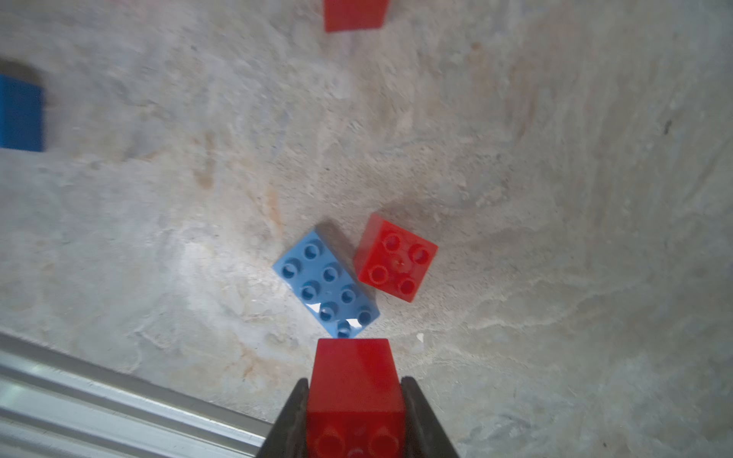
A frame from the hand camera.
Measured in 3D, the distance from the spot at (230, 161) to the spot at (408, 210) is 11.1 cm.
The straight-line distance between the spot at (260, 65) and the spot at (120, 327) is 17.5 cm.
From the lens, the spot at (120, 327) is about 16.5 cm away.
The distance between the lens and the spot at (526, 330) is 19.0 cm.
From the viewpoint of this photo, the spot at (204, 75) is 14.0 cm away.
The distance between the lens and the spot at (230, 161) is 15.0 cm.
